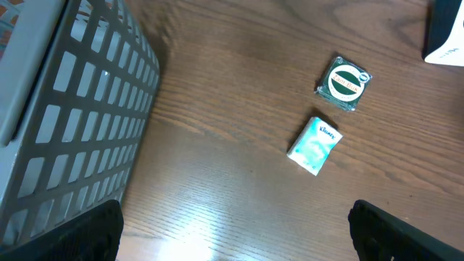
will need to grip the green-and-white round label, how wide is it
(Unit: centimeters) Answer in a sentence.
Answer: The real-world width of the green-and-white round label is close to 5.6cm.
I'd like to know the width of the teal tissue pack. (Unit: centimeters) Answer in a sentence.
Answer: To fit around the teal tissue pack, the fingers should spread 5.0cm.
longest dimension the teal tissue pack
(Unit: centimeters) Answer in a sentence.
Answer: Physically, the teal tissue pack is about 7.2cm in length.
